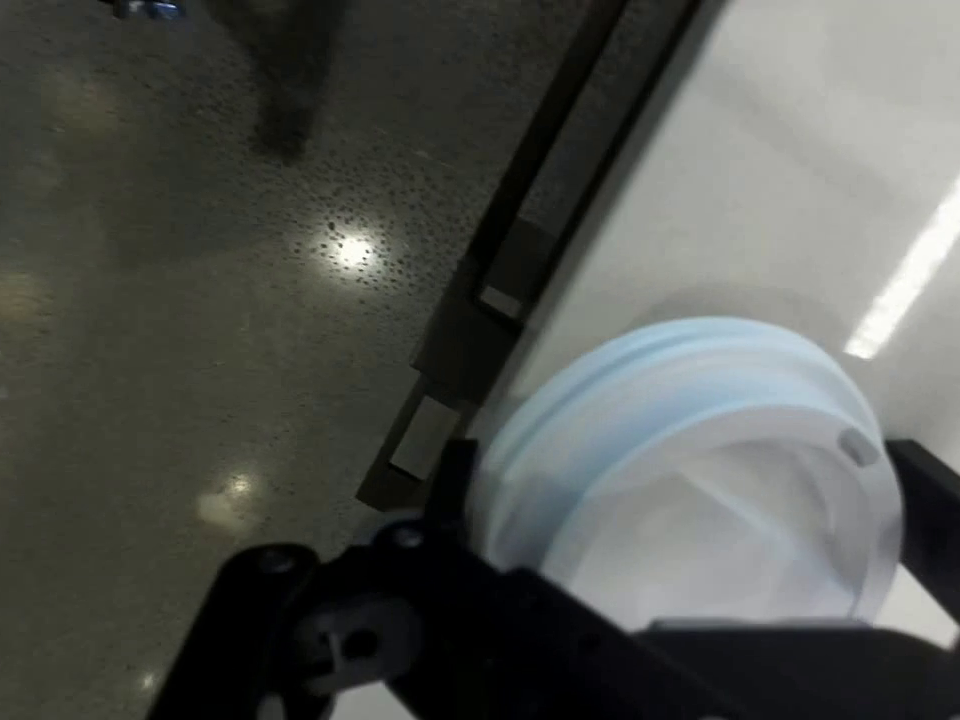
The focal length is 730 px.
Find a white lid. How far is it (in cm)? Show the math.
Pixel: (687, 490)
Edges: (474, 478), (893, 467)
Span in pixels = √((893 − 474)² + (478 − 467)²) = 419 px
Real span ≈ 7.8 cm
Distance = focal length × real span / span in pixels = 730 × 7.8 / 419 = 13.6 cm
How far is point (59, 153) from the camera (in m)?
1.03
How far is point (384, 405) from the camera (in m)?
1.11
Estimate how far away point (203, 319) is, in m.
1.08
